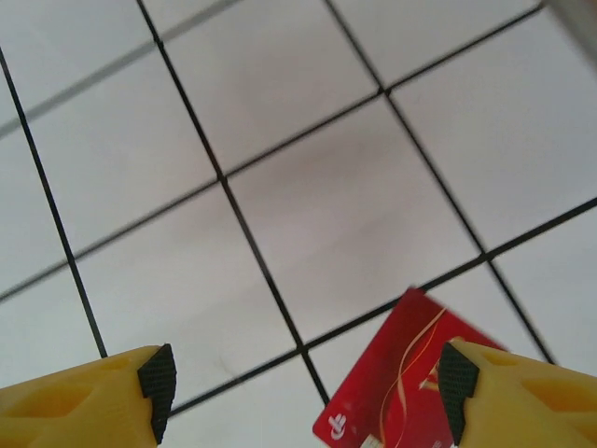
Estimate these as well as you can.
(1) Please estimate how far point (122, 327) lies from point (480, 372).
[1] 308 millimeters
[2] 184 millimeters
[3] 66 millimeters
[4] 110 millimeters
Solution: [2] 184 millimeters
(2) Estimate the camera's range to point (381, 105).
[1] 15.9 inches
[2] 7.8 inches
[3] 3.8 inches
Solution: [2] 7.8 inches
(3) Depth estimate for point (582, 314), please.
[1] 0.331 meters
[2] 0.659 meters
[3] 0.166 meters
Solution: [3] 0.166 meters
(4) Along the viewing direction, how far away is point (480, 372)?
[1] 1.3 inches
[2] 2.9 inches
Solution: [2] 2.9 inches
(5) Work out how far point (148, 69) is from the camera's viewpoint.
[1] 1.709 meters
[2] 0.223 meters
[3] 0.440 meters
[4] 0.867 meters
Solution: [2] 0.223 meters
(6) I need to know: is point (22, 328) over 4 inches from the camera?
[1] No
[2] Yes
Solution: [2] Yes
